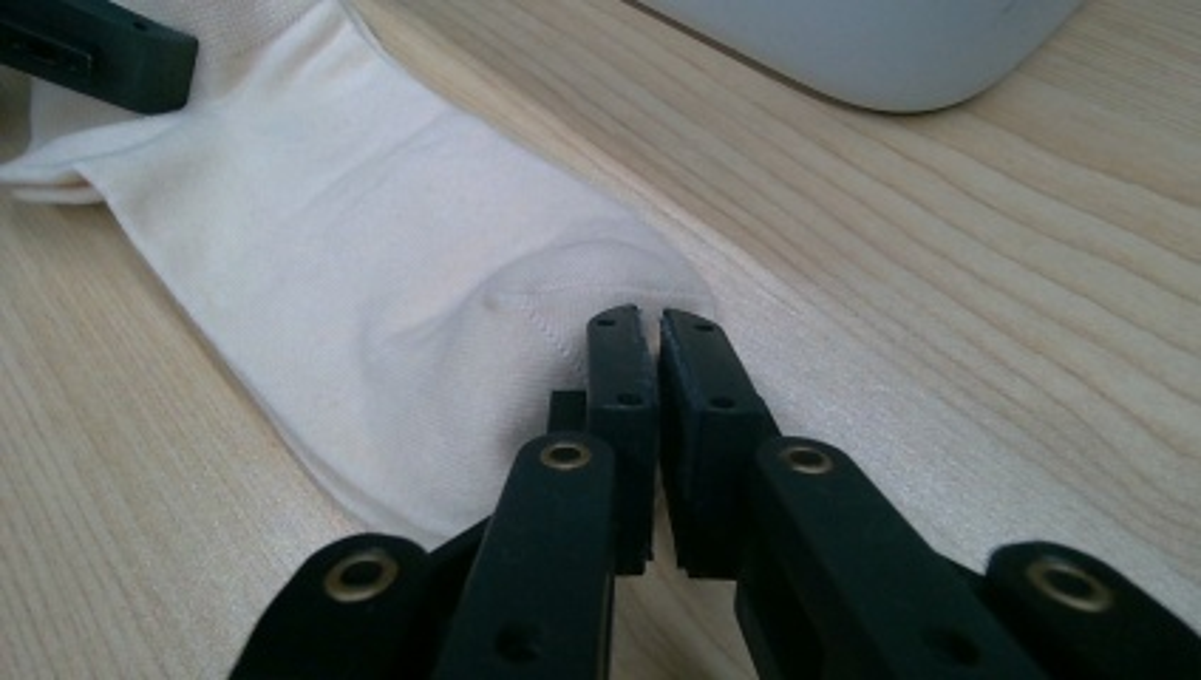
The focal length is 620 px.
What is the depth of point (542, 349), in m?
0.095
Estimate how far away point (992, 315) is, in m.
0.114
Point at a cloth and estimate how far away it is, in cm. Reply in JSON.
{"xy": [389, 262], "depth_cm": 11.4}
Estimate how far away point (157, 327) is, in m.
0.133
